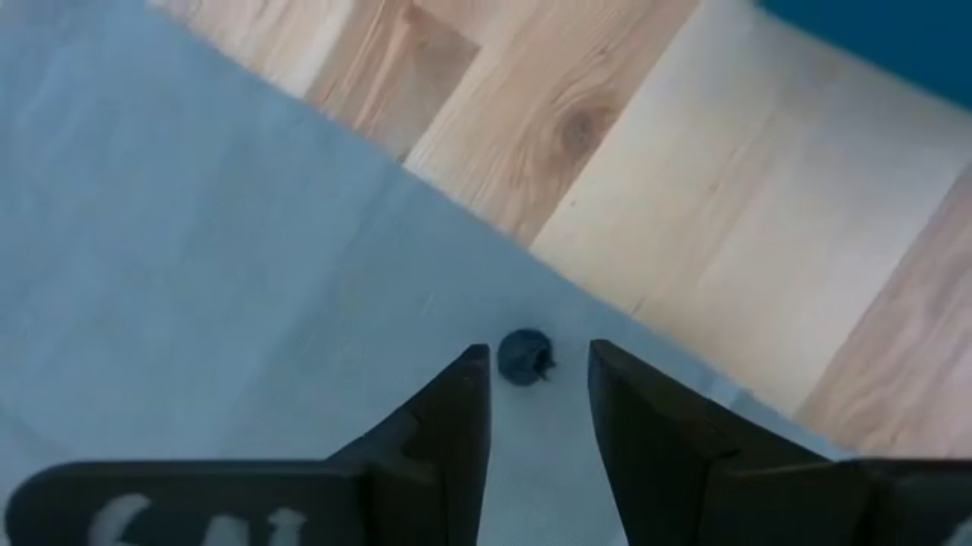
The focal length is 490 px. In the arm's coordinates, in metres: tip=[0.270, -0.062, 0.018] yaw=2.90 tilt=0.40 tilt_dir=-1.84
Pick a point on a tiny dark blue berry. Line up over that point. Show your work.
Tiny dark blue berry: pixel (527, 360)
Where the gripper would land: (526, 351)
Gap right in the picture ~ 0.000 m
Gap up in the picture ~ -0.002 m
Picture right, in the arm's axes = (cos(yaw), sin(yaw)) = (cos(2.90), sin(2.90)) = (-0.971, 0.239)
Picture up, in the arm's axes = (-sin(yaw), cos(yaw)) = (-0.239, -0.971)
Move = gap right * picture right + gap up * picture up = 0.000 * (-0.971, 0.239) + (-0.002) * (-0.239, -0.971) = (0.000, 0.002) m
New position = tip + move = (0.270, -0.062) + (0.000, 0.002) = (0.270, -0.060) m
Distance to move = sqrt(0.000**2 + 0.002**2) = 0.002 m
Lined up before the move (within 0.02 m)? 0.002 < 0.02, so yes
